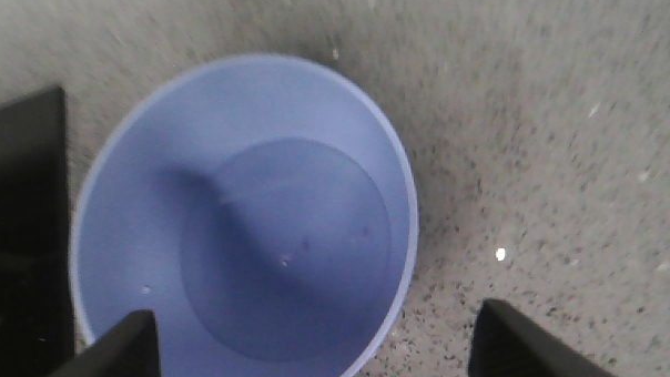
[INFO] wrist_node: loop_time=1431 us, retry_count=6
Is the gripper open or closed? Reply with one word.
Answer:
Open
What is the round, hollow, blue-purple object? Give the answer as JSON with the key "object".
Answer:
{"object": "bowl"}
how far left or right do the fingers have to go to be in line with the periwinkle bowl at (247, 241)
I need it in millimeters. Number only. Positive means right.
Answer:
-36
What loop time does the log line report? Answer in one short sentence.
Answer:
The log line reports a loop time of 1431 us.
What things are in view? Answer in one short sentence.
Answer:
A bowl on a speckled grey surface, a black object at the left edge, and two dark gripper fingertips at the bottom.
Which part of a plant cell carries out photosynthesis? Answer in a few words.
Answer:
The chloroplast
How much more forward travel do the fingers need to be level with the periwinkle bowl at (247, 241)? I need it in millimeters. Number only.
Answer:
163
